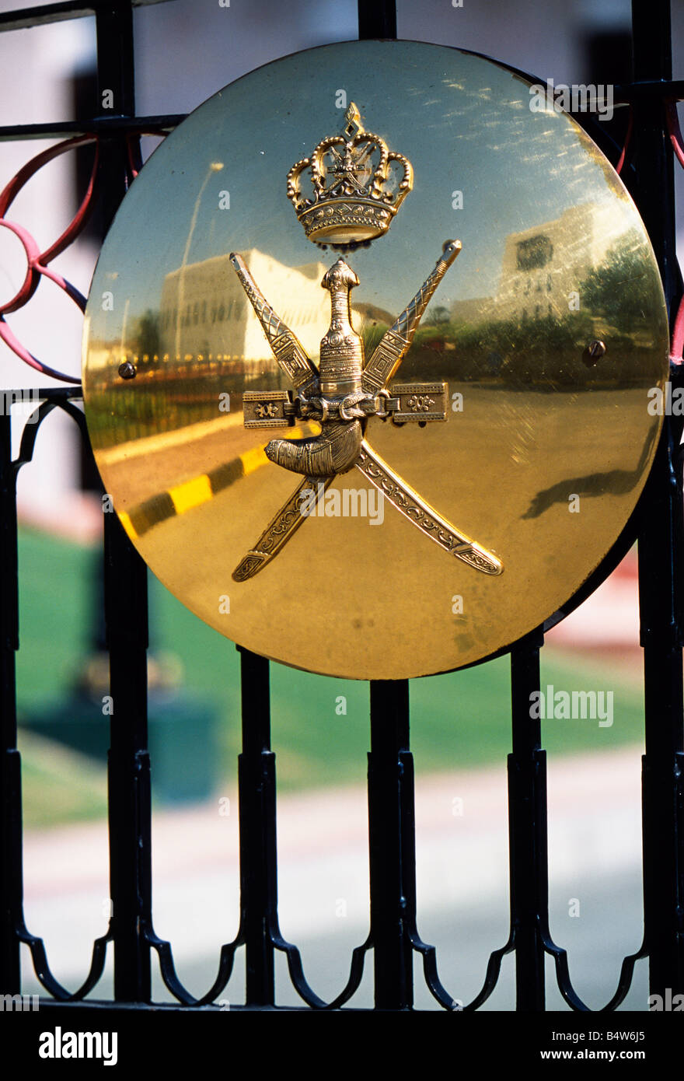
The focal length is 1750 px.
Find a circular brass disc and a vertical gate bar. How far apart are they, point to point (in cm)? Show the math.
Circular brass disc: at (472, 336), depth ≈ 130.4 cm
Vertical gate bar: at (127, 760), depth ≈ 149.7 cm
Difference in the image plane ≈ 44.0 cm
Depth difference = 149.7 - 130.4 = 19.3 cm
Total distance = √(difference in the image plane² + depth difference²) = √(44.0² + 19.3²) = 48.0 cm
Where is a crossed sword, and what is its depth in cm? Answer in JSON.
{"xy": [366, 454], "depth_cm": 133.3}
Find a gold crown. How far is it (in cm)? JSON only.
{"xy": [349, 186], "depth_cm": 131.9}
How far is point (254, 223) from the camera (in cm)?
135.2
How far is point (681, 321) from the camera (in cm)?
136.7
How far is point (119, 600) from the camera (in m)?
1.501
